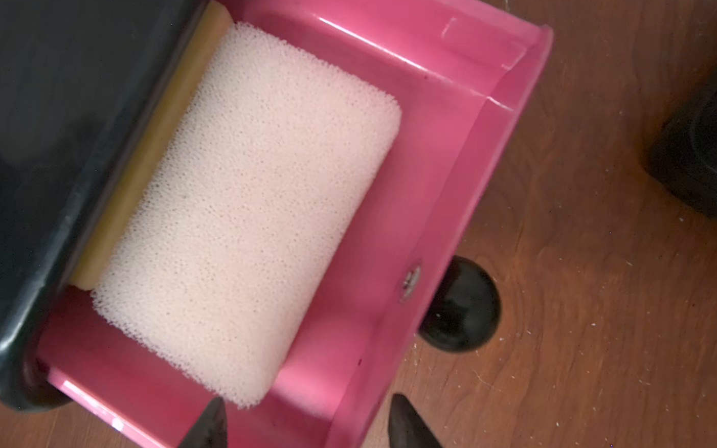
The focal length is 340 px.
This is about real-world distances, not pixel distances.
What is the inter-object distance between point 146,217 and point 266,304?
0.174 feet

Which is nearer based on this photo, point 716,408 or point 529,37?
point 529,37

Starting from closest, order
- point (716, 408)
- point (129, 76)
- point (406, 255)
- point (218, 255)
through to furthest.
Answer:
point (129, 76)
point (218, 255)
point (406, 255)
point (716, 408)

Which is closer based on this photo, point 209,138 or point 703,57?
point 209,138

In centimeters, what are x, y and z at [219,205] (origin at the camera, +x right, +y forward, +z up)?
(-5.1, 11.9, 0.6)

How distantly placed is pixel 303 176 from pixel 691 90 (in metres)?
0.279

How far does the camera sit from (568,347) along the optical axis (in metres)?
0.246

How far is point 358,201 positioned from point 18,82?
12.3cm

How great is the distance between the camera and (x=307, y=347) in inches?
5.44

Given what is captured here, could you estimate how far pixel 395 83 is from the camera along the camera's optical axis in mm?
147

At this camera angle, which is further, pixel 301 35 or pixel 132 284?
pixel 301 35

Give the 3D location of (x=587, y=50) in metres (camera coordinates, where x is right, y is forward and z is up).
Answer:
(0.159, 0.268, 0.114)

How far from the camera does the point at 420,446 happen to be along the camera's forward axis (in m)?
0.078

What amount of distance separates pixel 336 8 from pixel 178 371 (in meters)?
0.151

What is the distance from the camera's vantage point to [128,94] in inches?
3.84

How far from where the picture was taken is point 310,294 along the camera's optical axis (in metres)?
0.131

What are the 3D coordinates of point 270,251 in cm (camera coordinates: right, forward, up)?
(-3.3, 12.4, -1.0)

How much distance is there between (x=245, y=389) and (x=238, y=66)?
4.40 inches

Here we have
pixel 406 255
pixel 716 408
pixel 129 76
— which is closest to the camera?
pixel 129 76

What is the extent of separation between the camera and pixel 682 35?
0.265 metres

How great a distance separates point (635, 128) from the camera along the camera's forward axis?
0.259 meters

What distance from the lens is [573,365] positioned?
244mm

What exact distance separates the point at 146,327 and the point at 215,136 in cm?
6.9
